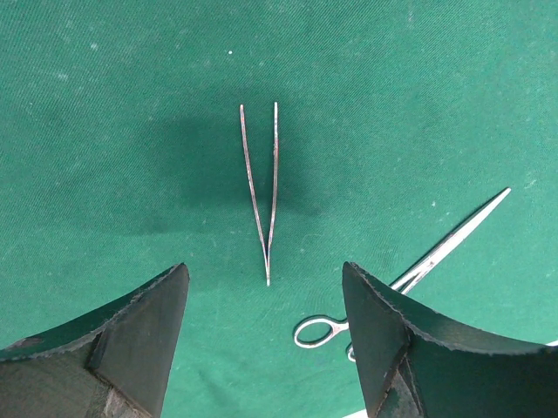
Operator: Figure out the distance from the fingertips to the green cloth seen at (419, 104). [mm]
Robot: The fingertips are 97 mm from the green cloth seen at (419, 104).
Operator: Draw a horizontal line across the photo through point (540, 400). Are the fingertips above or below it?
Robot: The fingertips appear above point (540, 400) in the photo.
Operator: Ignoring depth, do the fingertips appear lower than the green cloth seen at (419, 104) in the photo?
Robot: Yes.
